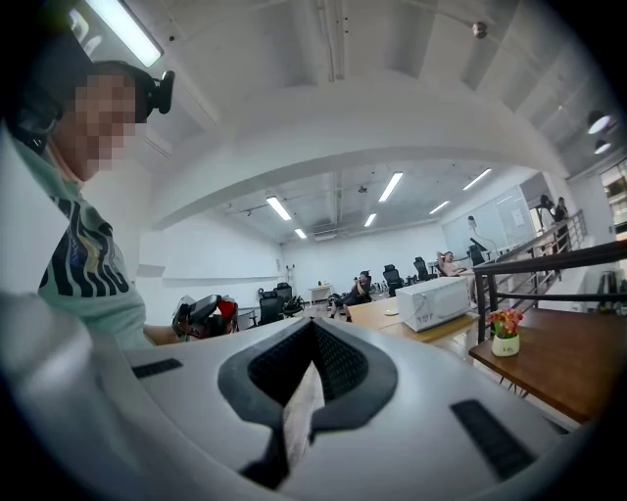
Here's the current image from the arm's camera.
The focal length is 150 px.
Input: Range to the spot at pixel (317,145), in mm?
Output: 1154 mm
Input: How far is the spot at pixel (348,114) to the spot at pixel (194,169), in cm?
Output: 182.7 cm
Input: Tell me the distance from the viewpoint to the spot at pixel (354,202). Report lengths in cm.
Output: 521.9 cm
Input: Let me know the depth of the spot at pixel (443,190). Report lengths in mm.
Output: 4851 mm
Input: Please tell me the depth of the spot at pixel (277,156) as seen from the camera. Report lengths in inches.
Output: 47.0 in
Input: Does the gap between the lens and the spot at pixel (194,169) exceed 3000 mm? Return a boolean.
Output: false
